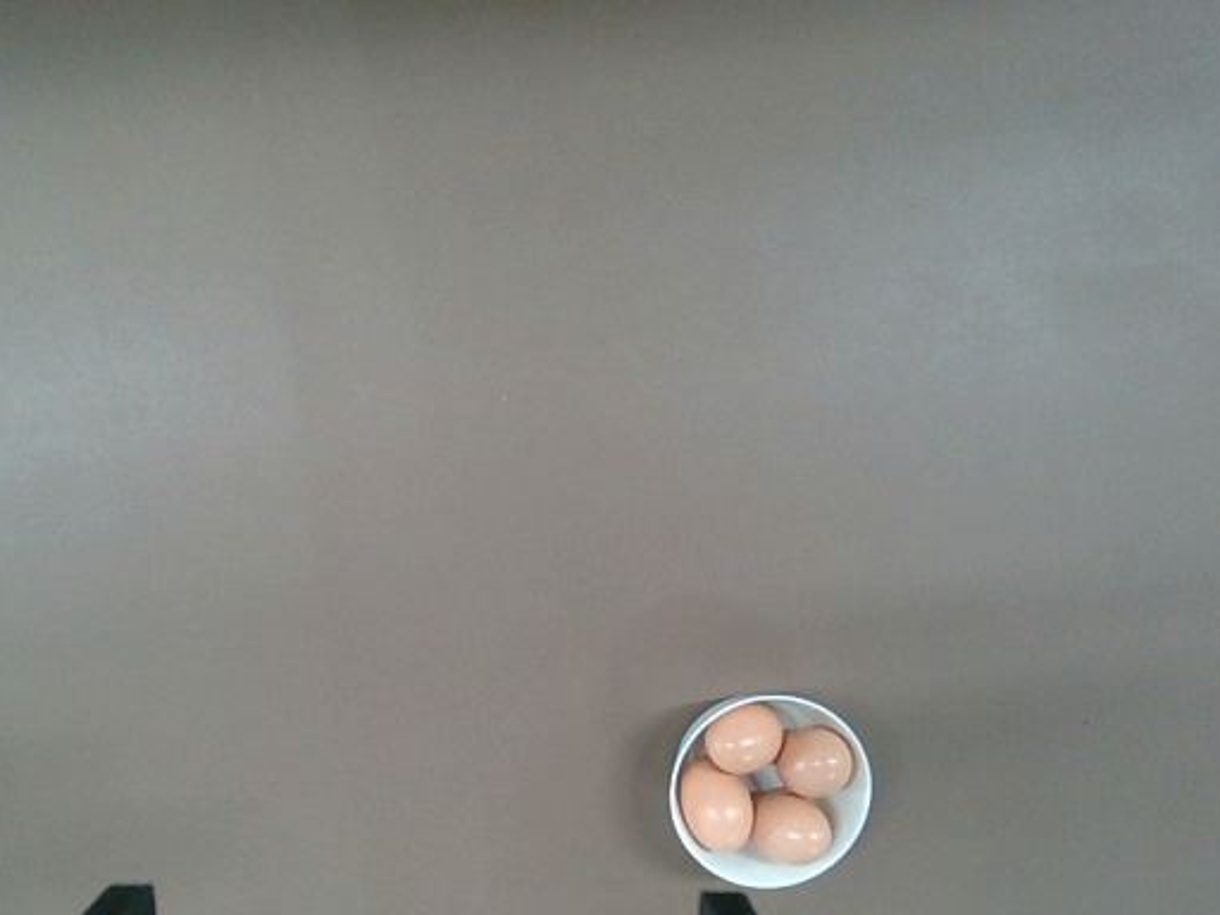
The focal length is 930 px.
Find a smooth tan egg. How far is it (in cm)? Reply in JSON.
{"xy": [716, 799], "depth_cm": 54.1}
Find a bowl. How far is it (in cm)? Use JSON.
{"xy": [742, 868], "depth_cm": 54.6}
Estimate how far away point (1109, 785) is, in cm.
58.2
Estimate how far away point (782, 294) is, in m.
0.54
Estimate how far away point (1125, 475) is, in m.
0.56
